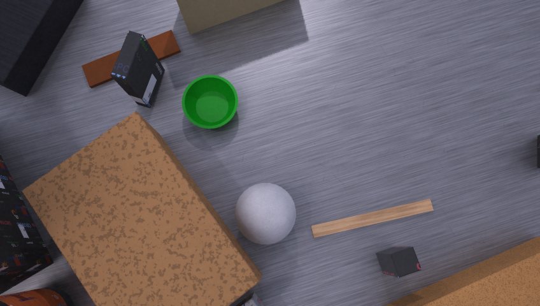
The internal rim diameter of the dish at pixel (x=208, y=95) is 5.0 centimeters.
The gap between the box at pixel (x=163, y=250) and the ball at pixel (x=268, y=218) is 0.8 centimeters.
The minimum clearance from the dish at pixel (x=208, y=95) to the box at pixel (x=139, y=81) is 3.3 centimeters.
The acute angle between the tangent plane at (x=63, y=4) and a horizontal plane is 90°.
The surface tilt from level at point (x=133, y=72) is 90°.
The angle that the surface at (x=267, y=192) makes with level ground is 40°.
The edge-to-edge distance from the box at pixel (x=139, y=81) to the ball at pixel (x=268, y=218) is 13.4 centimeters.
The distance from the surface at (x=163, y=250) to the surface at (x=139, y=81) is 16.0 centimeters.
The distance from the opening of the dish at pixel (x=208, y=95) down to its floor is 1.7 centimeters.
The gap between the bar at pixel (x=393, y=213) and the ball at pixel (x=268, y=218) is 2.3 centimeters.
